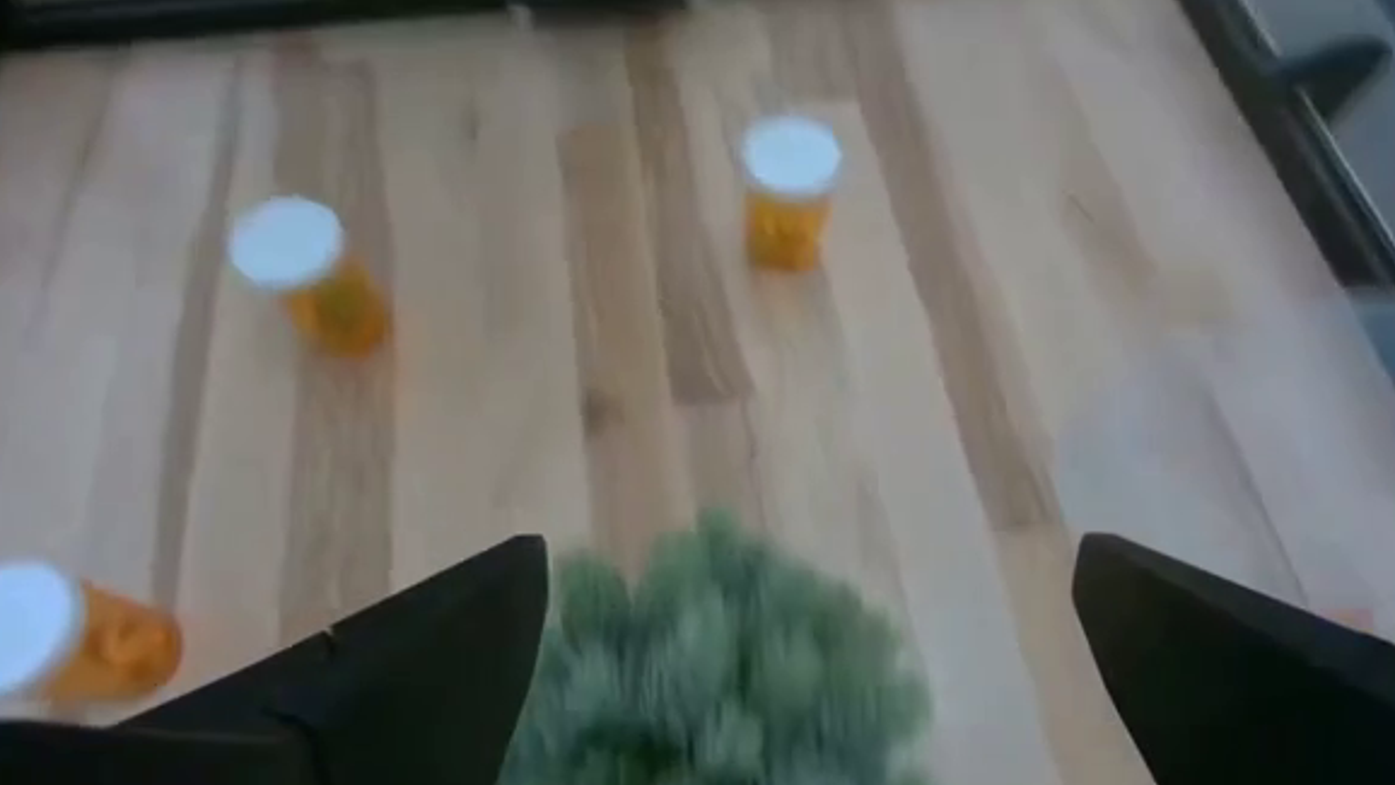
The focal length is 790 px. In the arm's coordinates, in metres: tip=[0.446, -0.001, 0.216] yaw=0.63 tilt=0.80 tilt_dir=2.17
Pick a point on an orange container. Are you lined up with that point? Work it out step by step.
Orange container: pixel (68, 643)
Where the gripper would land if lowered straight down: (765, 672)
Offset right in the image ≈ -0.232 m
Offset up in the image ≈ 0.016 m
Image right, in the arm's axes = (cos(yaw), sin(yaw)) = (cos(0.63), sin(0.63)) = (0.808, 0.589)
Image up, in the arm's axes = (-sin(yaw), cos(yaw)) = (-0.589, 0.808)
Move = offset right · image right + offset up · image up = -0.232 · (0.808, 0.589) + 0.016 · (-0.589, 0.808) = (-0.197, -0.124) m
Goal = tip + move = (0.446, -0.001) + (-0.197, -0.124) = (0.249, -0.125) m
Distance to move = √((-0.197)² + (-0.124)²) = 0.233 m
Lined up (within 0.02 m)? 0.233 ≥ 0.02, so no
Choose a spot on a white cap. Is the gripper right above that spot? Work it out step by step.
White cap: pixel (25, 617)
Where the gripper would land if lowered straight down: (765, 672)
Offset right in the image ≈ -0.248 m
Offset up in the image ≈ 0.023 m
Image right, in the arm's axes = (cos(yaw), sin(yaw)) = (cos(0.63), sin(0.63)) = (0.808, 0.589)
Image up, in the arm's axes = (-sin(yaw), cos(yaw)) = (-0.589, 0.808)
Move = offset right · image right + offset up · image up = -0.248 · (0.808, 0.589) + 0.023 · (-0.589, 0.808) = (-0.214, -0.127) m
Goal = tip + move = (0.446, -0.001) + (-0.214, -0.127) = (0.232, -0.128) m
Distance to move = √((-0.214)² + (-0.127)²) = 0.249 m
Lined up (within 0.02 m)? 0.249 ≥ 0.02, so no
